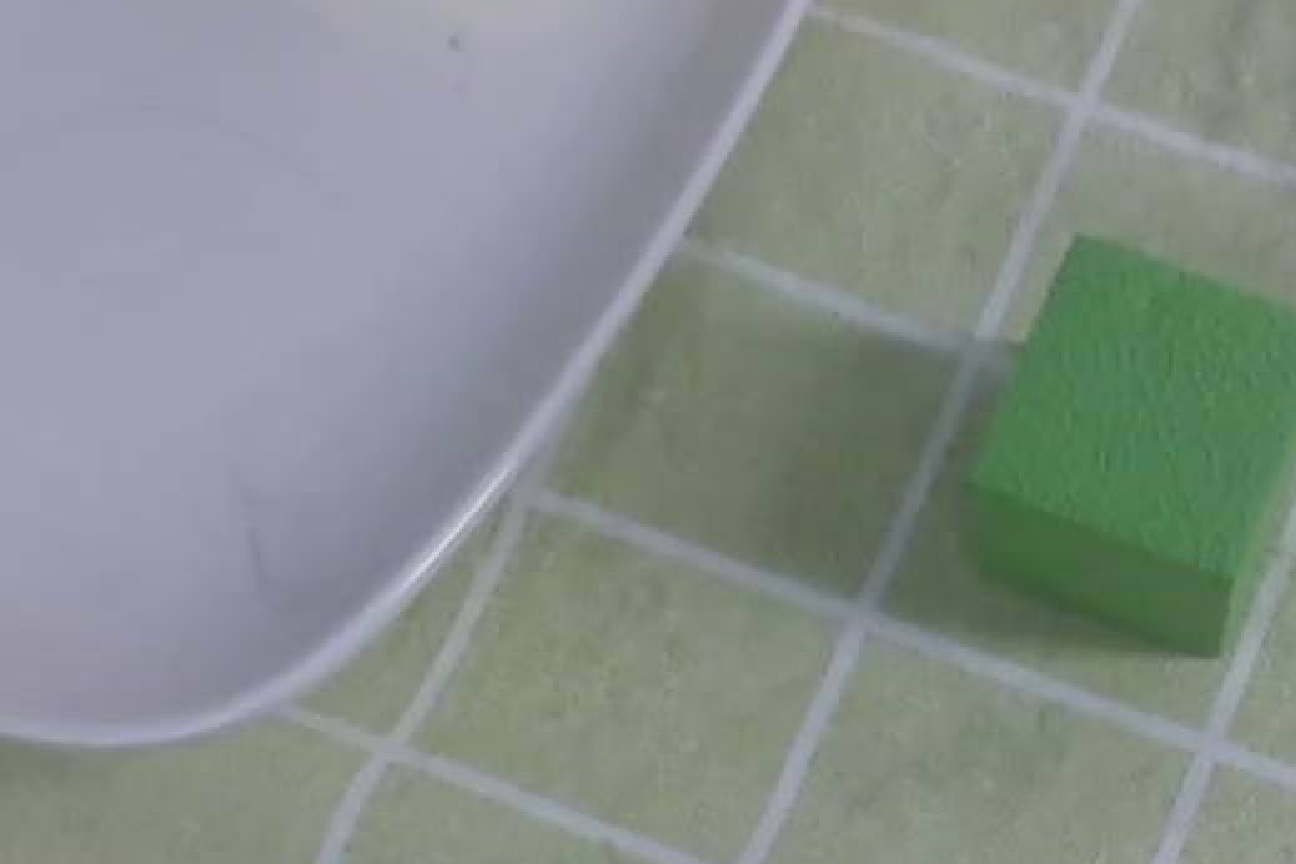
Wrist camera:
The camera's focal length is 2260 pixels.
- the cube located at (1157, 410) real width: 0.035 m
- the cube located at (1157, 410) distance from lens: 0.264 m
